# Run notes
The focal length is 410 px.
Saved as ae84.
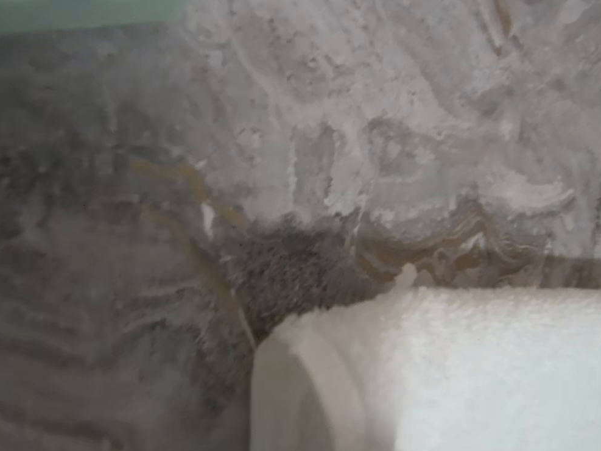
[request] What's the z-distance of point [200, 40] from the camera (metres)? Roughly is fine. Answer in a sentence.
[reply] Point [200, 40] sits about 0.09 meters away.
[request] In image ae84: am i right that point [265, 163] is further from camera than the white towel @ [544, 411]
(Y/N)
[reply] N
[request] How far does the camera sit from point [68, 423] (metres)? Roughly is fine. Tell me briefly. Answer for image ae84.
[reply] Maybe 0.08 meters.
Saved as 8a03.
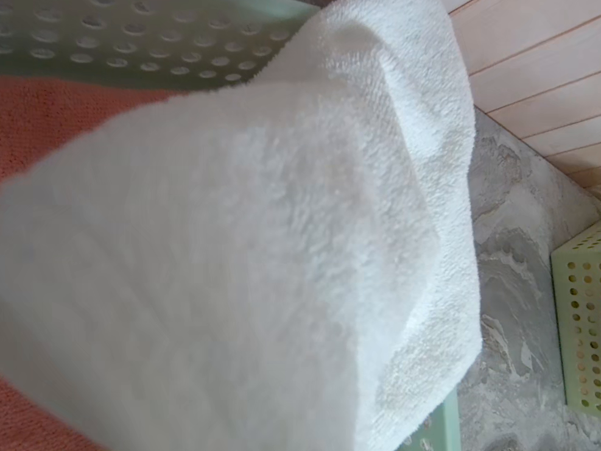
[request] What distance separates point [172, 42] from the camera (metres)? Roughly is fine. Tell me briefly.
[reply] 0.17 meters from the camera.
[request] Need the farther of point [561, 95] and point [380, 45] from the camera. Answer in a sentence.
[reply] I'd go with point [561, 95].
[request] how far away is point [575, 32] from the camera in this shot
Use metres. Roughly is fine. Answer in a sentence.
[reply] The camera is 0.31 meters from point [575, 32].
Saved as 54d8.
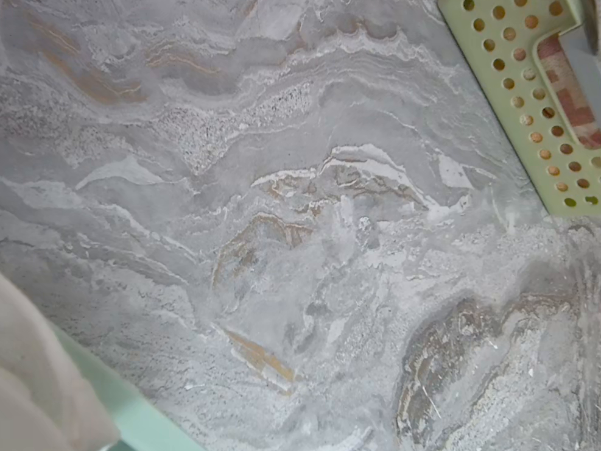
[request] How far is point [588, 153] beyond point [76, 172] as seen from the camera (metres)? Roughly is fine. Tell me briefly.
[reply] Estimated 0.10 meters.
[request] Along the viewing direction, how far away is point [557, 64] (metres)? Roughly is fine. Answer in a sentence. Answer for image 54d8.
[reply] That's 0.27 meters.
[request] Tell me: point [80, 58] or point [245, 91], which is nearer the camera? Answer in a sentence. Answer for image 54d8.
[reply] Pretty sure it's point [80, 58].
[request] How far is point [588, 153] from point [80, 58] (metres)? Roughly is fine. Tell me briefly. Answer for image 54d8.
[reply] Estimated: 0.32 meters.
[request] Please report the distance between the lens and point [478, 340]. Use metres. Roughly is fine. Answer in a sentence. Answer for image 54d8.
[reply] I'd say 0.30 meters.
